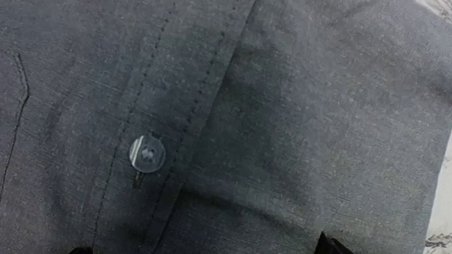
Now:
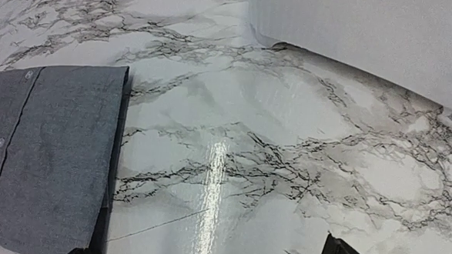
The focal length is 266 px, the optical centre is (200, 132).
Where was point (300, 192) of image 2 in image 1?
out of view
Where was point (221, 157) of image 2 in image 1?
out of view
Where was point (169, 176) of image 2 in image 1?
out of view
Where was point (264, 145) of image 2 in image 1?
out of view
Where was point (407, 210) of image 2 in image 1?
out of view
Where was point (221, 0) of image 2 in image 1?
out of view
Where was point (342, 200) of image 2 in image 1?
out of view
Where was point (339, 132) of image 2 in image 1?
out of view
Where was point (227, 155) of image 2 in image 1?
out of view
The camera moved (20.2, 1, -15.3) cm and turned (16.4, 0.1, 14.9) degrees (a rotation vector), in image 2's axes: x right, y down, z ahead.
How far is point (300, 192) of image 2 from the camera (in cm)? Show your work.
In image 1: out of view, so can't triangulate
Depth by eye ≈ 21.9 cm
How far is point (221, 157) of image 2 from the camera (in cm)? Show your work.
In image 1: out of view, so can't triangulate
Depth by eye ≈ 23.9 cm
